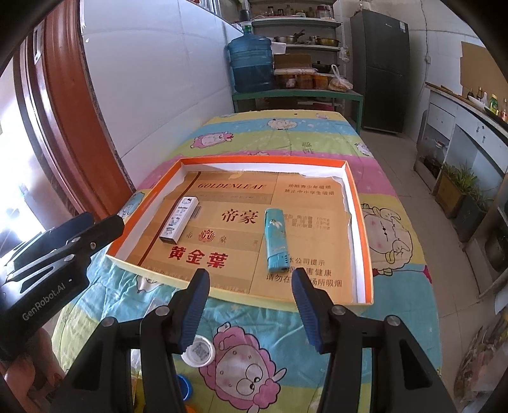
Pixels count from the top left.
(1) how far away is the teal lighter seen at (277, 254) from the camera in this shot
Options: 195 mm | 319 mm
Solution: 195 mm
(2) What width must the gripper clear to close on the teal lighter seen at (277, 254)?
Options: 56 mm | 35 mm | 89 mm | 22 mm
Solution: 22 mm
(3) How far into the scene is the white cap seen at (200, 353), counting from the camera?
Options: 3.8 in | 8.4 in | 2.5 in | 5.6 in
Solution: 5.6 in
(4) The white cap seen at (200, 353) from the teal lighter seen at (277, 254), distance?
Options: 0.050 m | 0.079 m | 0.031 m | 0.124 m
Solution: 0.124 m
